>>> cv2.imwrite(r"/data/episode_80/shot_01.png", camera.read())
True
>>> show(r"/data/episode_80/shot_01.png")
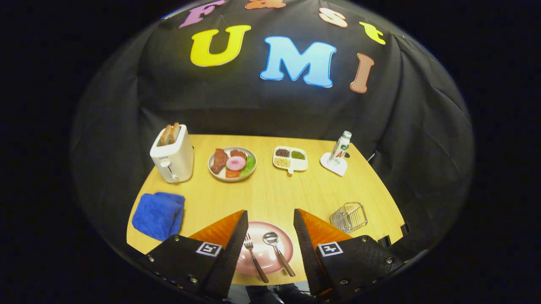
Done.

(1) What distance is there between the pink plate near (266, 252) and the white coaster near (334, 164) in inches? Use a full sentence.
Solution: The pink plate near (266, 252) and the white coaster near (334, 164) are 21.3 inches apart.
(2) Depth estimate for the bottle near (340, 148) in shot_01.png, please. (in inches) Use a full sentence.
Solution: The bottle near (340, 148) in shot_01.png lies at roughly 23.3 inches from the camera.
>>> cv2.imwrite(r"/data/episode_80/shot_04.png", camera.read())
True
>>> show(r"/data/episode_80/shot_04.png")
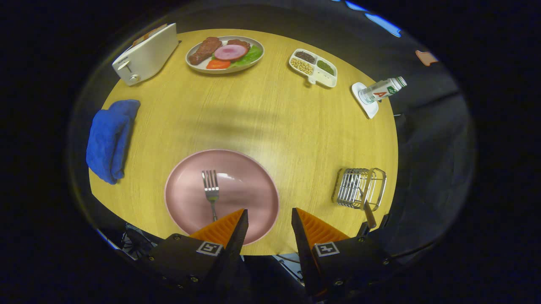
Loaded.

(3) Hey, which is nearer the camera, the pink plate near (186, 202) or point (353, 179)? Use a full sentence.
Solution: Of the pink plate near (186, 202) and point (353, 179), the lower depth value goes to the pink plate near (186, 202).
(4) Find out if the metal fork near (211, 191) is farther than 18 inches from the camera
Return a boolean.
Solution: false
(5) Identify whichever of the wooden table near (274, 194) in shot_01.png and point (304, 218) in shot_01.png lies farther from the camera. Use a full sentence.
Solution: Comparing point (304, 218) in shot_01.png and the wooden table near (274, 194) in shot_01.png, the more distant object is the wooden table near (274, 194) in shot_01.png.
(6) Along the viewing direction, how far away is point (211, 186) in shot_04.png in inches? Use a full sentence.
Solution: The z-distance from the camera to point (211, 186) in shot_04.png is 8.7 inches.
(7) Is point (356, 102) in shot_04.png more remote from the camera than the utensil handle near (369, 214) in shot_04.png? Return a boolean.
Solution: true
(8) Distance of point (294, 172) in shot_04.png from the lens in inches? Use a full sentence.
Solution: The depth of point (294, 172) in shot_04.png is 11.0 inches.
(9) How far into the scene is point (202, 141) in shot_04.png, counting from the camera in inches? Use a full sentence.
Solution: The photo places point (202, 141) in shot_04.png at a depth of 9.2 inches.
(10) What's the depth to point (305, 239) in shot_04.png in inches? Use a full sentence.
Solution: From where the picture was taken, point (305, 239) in shot_04.png is about 3.5 inches away.
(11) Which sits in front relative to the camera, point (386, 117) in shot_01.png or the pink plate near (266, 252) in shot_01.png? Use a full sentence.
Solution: Of the two, point (386, 117) in shot_01.png and the pink plate near (266, 252) in shot_01.png, the one nearest the camera is the pink plate near (266, 252) in shot_01.png.
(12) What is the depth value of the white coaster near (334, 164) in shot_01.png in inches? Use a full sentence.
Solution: The camera is separated from the white coaster near (334, 164) in shot_01.png by 25.4 inches.
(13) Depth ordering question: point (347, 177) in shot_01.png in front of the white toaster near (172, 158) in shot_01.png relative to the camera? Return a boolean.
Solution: false
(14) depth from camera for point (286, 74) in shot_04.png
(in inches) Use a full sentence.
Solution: Relative to the camera, point (286, 74) in shot_04.png sits at a depth of 12.1 inches.
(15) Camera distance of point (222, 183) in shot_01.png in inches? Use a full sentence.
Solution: From the lens, point (222, 183) in shot_01.png is about 19.1 inches away.
